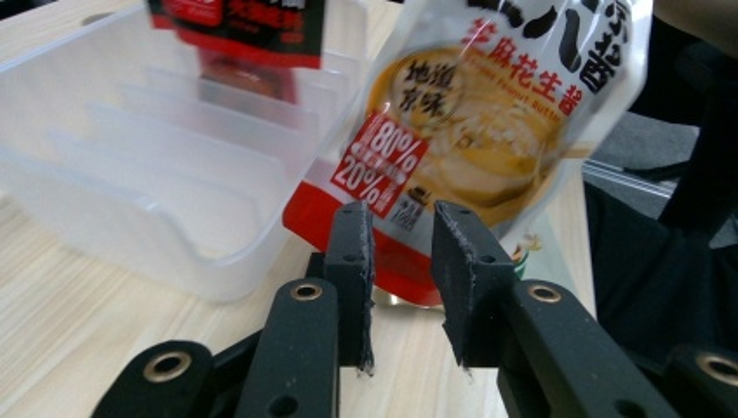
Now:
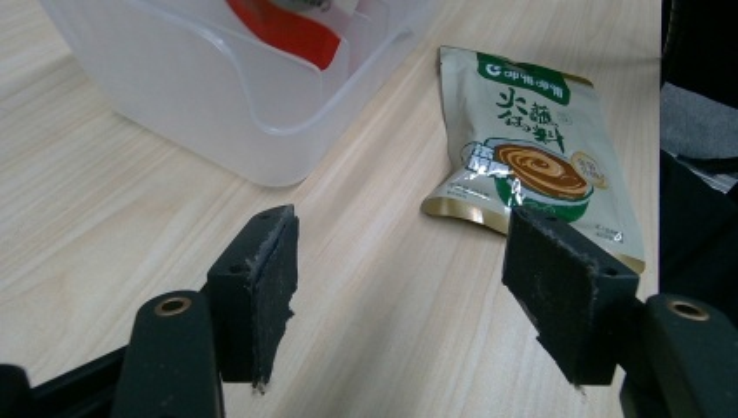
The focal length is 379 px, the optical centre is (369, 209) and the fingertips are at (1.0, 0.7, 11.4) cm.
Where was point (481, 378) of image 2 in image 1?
out of view
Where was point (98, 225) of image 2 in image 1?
[51, 370]
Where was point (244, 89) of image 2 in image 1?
[182, 237]
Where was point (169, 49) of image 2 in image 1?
[108, 209]
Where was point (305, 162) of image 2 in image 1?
[252, 278]
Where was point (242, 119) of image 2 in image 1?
[185, 257]
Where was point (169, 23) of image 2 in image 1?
[105, 193]
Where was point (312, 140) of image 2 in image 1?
[255, 261]
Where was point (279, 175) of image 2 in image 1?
[229, 291]
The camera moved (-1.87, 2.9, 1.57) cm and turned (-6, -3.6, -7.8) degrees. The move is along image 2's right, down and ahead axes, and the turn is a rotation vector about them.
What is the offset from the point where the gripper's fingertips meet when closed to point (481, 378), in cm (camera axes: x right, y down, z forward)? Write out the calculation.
Match in image 1: out of view, so can't triangulate
Depth by eye: about 16.1 cm
Right of the camera = (x - centre x) * depth / focal length = (481 - 369) * 16.1 / 379 = 4.8 cm
Down from the camera = (y - centre y) * depth / focal length = (378 - 209) * 16.1 / 379 = 7.2 cm
From the fingertips = (right, down, depth) - fingertips = (4.8, 7.2, 16.1) - (1.0, 0.7, 11.4) = (3.8, 6.5, 4.7) cm
Between the fingers? no
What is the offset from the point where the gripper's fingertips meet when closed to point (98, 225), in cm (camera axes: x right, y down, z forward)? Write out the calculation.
Match in image 1: (51, 370)
Lens distortion: small
With the camera's turn undone = (51, 370) rotated by (6, 3.6, 7.8) degrees = (84, 280)
Disparity in y = 280 - 225 = 55 px
Pixels from centre = 280 - 209 = 71 px
Depth = (focal length * move down - pixels from centre * move ahead) / disparity = (379 * 2.9 - 71 * 1.57) / 55 = (1099.1 - 111.47) / 55 = 987.63 / 55 = 18.0 cm
Right of the camera = (x - centre x) * depth / focal length = (98 - 369) * 18.0 / 379 = -12.9 cm
Down from the camera = (y - centre y) * depth / focal length = (225 - 209) * 18.0 / 379 = 0.8 cm
From the fingertips = (right, down, depth) - fingertips = (-12.9, 0.8, 18.0) - (1.0, 0.7, 11.4) = (-13.9, 0.1, 6.6) cm
Between the fingers? no
